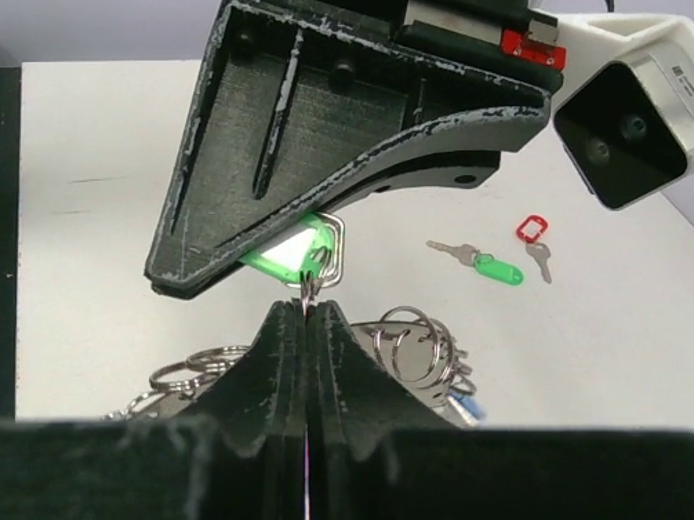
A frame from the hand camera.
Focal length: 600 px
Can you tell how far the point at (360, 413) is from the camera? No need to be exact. The point at (360, 413) sits about 8 centimeters away.
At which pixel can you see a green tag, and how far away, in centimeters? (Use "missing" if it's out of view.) (287, 253), 18 centimeters
